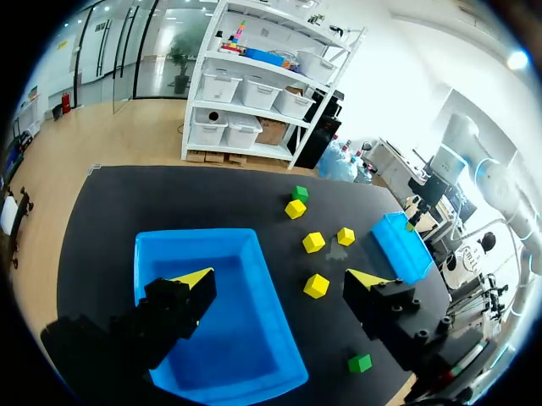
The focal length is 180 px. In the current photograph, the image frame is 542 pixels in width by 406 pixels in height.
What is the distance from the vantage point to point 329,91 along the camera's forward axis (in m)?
1.27

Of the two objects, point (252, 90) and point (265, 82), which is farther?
point (265, 82)

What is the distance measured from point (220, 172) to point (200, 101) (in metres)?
1.04

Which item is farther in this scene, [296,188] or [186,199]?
[296,188]

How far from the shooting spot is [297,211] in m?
0.39

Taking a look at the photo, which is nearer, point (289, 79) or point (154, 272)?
point (154, 272)

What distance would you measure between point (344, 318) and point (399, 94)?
10.926ft

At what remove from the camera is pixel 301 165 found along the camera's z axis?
1.97 m

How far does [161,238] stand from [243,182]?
25.6cm

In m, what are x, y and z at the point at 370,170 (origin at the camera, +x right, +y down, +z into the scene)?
(1.165, -0.462, 2.034)

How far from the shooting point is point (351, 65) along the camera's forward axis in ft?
5.44

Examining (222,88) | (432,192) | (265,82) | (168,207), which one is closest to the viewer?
(168,207)

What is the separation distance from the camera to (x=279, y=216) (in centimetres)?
39.1

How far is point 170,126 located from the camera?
162.0 cm

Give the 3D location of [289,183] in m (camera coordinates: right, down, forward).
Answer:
(0.027, -0.062, 0.484)

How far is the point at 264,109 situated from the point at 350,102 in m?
1.50

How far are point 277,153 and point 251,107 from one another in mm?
563

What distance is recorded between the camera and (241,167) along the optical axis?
161.6 centimetres

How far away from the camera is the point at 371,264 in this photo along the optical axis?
0.41 meters

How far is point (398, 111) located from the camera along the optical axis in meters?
2.27

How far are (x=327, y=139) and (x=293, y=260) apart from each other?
1728 mm

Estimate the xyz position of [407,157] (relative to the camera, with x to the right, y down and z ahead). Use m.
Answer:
(2.157, -0.821, 2.345)

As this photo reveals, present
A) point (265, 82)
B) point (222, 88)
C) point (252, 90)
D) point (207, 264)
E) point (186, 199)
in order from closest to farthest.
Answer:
point (207, 264) → point (186, 199) → point (222, 88) → point (252, 90) → point (265, 82)
